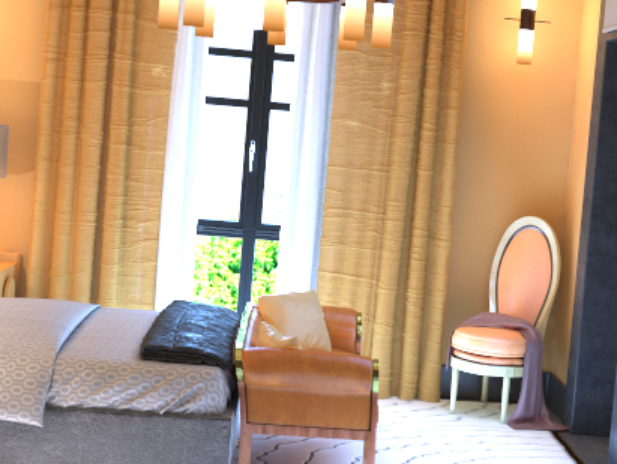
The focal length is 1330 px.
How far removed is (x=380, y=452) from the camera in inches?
257

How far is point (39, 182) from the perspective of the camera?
7733 millimetres

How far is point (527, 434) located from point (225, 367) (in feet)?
7.14

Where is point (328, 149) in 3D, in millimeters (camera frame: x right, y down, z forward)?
(118, -488, 7871)

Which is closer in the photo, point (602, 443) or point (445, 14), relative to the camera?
point (602, 443)

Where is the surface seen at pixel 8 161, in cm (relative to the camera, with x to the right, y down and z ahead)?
(-175, -41, 792)

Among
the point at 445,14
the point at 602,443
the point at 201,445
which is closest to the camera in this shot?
the point at 201,445

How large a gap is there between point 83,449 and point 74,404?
189mm

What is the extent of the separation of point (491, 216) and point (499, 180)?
0.22 meters

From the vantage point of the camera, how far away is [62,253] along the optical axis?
7.74 metres

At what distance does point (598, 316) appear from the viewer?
7215 mm

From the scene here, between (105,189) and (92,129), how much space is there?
353mm

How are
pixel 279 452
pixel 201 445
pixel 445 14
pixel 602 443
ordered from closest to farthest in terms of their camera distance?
pixel 201 445 → pixel 279 452 → pixel 602 443 → pixel 445 14

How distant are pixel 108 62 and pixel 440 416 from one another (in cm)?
277

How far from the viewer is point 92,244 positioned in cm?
776

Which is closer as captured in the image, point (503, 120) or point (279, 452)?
point (279, 452)

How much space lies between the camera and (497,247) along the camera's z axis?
26.2 ft

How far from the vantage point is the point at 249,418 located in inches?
225

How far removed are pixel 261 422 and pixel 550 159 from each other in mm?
3045

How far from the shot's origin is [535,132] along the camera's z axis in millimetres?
7939

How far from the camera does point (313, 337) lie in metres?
6.92

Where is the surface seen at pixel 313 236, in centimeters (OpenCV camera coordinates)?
(3, 3, 782)

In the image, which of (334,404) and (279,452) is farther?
(279,452)
